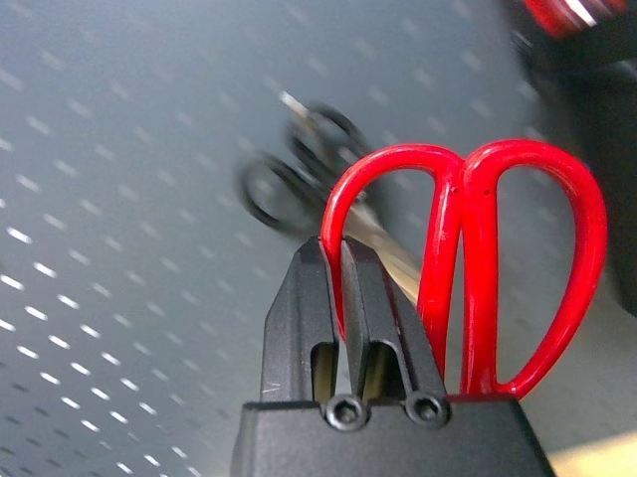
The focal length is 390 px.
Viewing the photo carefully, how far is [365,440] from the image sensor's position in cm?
6.0

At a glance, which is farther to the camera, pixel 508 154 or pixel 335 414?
pixel 508 154

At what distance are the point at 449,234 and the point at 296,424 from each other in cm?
7.1

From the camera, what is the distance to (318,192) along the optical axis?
0.21 meters

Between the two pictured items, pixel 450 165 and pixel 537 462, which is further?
pixel 450 165

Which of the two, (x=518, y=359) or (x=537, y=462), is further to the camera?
(x=518, y=359)

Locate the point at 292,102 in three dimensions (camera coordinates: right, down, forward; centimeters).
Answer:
(-1.3, -6.7, 19.2)

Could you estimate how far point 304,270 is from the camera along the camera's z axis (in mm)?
107

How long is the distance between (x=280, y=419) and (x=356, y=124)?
0.522 ft

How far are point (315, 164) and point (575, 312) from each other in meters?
0.13

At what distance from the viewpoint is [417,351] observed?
0.267 feet

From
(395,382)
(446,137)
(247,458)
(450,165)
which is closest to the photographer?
(247,458)

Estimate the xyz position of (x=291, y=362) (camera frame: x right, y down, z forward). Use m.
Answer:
(-0.005, 0.024, 0.079)

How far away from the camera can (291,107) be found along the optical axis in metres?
0.19

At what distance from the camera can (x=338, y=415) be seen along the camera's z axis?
0.212 feet

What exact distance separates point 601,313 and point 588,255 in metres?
0.15

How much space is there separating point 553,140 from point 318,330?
0.18m

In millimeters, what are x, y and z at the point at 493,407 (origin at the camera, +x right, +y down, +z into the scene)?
(30, 29, 67)

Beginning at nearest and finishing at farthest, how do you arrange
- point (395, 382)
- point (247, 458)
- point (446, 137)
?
point (247, 458) < point (395, 382) < point (446, 137)

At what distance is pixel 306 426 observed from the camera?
0.06 meters

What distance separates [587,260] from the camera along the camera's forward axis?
0.406 feet

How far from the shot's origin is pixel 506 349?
256 millimetres
